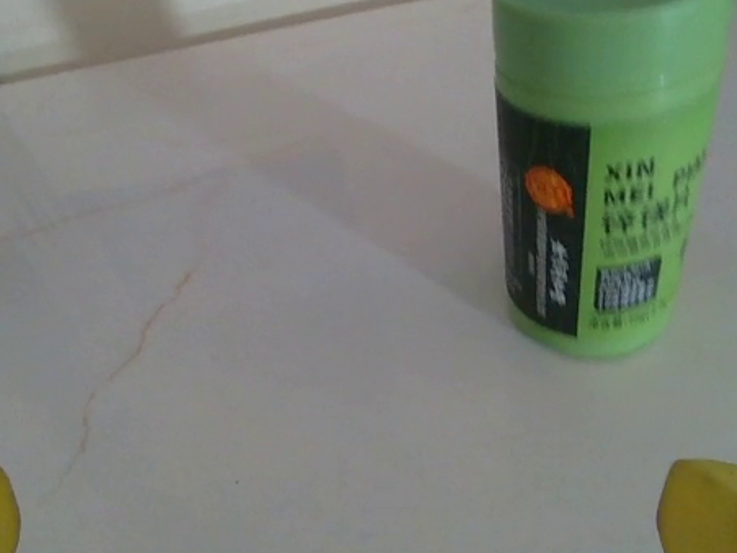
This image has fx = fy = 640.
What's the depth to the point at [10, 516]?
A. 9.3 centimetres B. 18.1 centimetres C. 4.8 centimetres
A

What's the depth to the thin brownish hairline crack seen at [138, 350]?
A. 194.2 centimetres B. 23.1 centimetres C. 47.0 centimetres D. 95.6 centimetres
B

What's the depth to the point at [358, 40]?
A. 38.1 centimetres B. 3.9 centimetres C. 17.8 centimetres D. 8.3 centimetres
A

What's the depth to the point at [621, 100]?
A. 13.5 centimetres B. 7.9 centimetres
A

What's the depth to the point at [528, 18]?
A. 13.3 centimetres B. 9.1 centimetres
A

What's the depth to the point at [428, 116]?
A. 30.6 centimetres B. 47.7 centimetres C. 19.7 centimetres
A

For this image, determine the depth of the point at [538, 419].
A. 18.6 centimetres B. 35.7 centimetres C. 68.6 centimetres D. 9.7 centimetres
A

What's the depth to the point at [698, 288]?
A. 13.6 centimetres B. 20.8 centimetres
B

